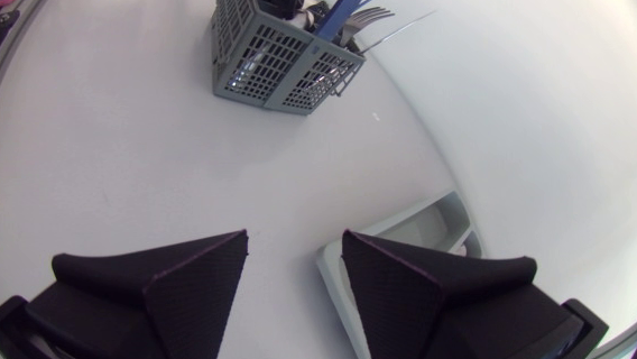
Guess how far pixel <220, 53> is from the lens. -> 24.6 centimetres
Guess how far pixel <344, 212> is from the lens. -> 30.6 centimetres
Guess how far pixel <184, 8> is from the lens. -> 31.0 centimetres
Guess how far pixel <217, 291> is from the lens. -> 8.2 centimetres
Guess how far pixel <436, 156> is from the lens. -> 64.0 centimetres
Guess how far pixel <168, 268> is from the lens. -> 5.5 centimetres
